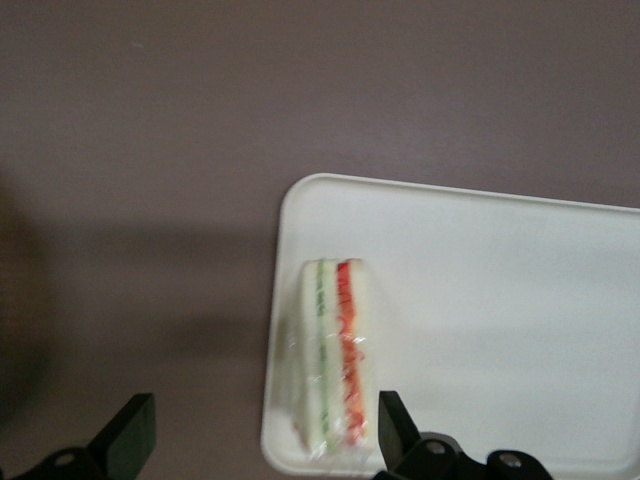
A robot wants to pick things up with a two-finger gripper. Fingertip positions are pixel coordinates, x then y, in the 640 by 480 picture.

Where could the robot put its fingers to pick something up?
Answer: [[288, 397], [383, 397]]

